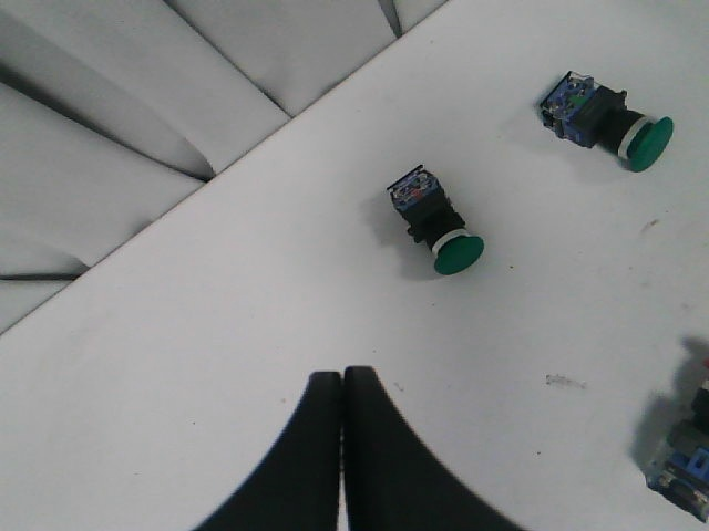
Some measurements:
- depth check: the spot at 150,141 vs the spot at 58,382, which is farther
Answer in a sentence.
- Of the spot at 150,141 and the spot at 58,382, the one with the larger depth is the spot at 58,382.
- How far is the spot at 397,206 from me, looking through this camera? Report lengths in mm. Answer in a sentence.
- The distance between the camera and the spot at 397,206 comes out to 397 mm.
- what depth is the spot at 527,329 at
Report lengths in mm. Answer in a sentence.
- Along the camera's viewing axis, the spot at 527,329 is 364 mm out.
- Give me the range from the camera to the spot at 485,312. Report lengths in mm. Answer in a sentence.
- Measured from the camera, the spot at 485,312 is 377 mm away.
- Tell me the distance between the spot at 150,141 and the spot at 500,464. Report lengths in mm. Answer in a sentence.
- The estimated distance from the spot at 500,464 to the spot at 150,141 is 349 mm.
